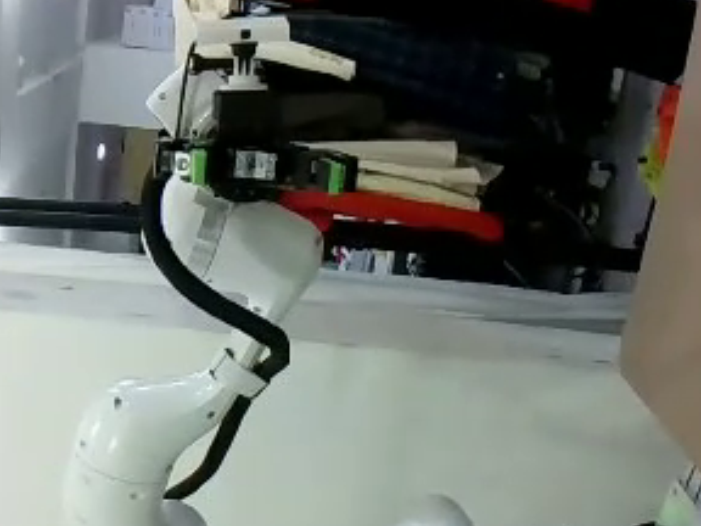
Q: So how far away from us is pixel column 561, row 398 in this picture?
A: 2.07 metres.
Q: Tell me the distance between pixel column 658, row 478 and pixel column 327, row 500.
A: 0.89 metres.
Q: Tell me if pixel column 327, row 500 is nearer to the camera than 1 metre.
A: No.
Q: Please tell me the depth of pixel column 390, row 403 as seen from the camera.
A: 2.01 metres.
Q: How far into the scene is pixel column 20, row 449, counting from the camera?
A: 1.91 metres.
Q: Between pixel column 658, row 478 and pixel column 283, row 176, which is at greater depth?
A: Pixel column 658, row 478.
